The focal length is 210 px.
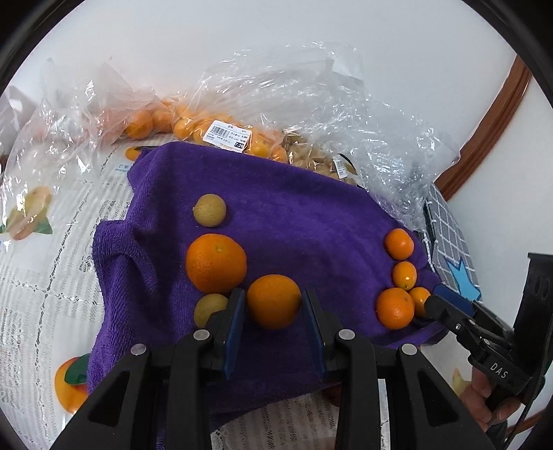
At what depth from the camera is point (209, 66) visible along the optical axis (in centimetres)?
23.2

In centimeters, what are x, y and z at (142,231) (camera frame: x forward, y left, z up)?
(10.5, 7.4, 0.5)

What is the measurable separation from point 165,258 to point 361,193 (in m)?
0.25

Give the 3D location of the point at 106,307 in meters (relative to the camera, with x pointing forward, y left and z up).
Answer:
(0.078, 0.084, -0.034)

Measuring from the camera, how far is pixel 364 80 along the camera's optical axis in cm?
28.7

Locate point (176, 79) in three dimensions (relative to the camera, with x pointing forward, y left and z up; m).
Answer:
(0.241, 0.154, 0.256)

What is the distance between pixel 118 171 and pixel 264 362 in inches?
8.85

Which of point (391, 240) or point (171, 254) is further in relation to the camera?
point (391, 240)

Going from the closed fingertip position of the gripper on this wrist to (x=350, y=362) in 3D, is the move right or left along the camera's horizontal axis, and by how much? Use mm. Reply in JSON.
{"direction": "right", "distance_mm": 28}

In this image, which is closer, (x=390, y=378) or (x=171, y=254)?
(x=390, y=378)

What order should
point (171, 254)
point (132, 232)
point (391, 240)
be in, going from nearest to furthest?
point (132, 232) → point (171, 254) → point (391, 240)

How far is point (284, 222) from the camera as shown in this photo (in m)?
0.21

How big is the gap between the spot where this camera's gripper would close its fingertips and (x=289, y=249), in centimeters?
7.0

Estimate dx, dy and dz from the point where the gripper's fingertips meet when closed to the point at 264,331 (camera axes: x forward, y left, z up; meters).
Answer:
(0.004, 0.006, -0.027)

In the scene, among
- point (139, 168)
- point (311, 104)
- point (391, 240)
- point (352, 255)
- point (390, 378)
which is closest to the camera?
point (390, 378)

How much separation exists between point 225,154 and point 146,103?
0.15 meters

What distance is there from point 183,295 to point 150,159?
0.13 metres

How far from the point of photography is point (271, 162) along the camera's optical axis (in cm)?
22.0

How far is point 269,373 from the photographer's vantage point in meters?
0.12

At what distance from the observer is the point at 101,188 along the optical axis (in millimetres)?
151

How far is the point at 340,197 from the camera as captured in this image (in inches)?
10.41

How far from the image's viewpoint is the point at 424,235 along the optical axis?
1.018ft

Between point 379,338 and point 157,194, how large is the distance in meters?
0.23

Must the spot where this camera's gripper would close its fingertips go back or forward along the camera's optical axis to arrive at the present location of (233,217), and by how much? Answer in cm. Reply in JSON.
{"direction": "forward", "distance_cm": 6.1}

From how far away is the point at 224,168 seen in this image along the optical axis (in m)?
0.20

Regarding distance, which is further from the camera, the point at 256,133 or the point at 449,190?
the point at 449,190

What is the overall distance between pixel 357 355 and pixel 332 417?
97 mm
